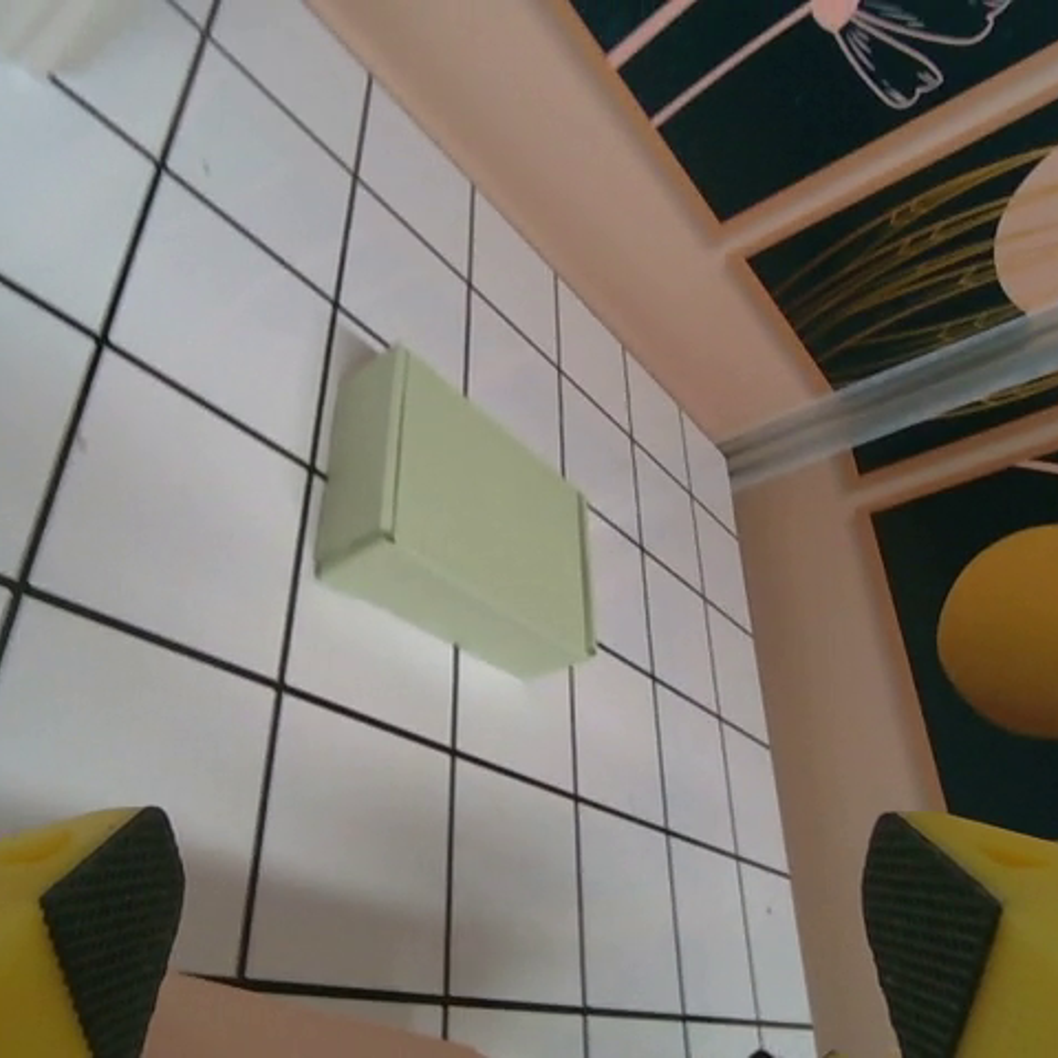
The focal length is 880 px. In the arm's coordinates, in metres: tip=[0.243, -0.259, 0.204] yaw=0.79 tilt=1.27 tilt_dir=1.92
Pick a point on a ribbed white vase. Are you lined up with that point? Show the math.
Ribbed white vase: pixel (40, 34)
Spot straight below the gripper: left of the picture
Offset right in the picture ≈ -0.051 m, after correcting for the viewing angle (in raw pixels, the point is right of the landing spot)
Offset up in the picture ≈ 0.294 m
Picture right, in the arm's axes = (cos(yaw), sin(yaw)) = (cos(0.79), sin(0.79)) = (0.704, 0.710)
Picture up, in the arm's axes = (-sin(yaw), cos(yaw)) = (-0.710, 0.704)
Move = offset right × picture right + offset up × picture up = -0.051 × (0.704, 0.710) + 0.294 × (-0.710, 0.704) = (-0.245, 0.171) m
Goal = tip + move = (0.243, -0.259) + (-0.245, 0.171) = (-0.002, -0.088) m
Length of the move = √((-0.245)² + 0.171²) = 0.299 m
Lined up (within 0.02 m)? 0.299 ≥ 0.02, so no
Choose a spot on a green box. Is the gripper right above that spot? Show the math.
Green box: pixel (448, 527)
Spot straight below the gripper: left of the picture
Offset right in the picture ≈ 0.156 m
Offset up in the picture ≈ 0.187 m
Picture right, in the arm's axes = (cos(yaw), sin(yaw)) = (cos(0.79), sin(0.79)) = (0.704, 0.710)
Picture up, in the arm's axes = (-sin(yaw), cos(yaw)) = (-0.710, 0.704)
Move = offset right × picture right + offset up × picture up = 0.156 × (0.704, 0.710) + 0.187 × (-0.710, 0.704) = (-0.023, 0.242) m
Goal = tip + move = (0.243, -0.259) + (-0.023, 0.242) = (0.220, -0.017) m
Length of the move = √((-0.023)² + 0.242²) = 0.243 m
Lined up (within 0.02 m)? 0.243 ≥ 0.02, so no
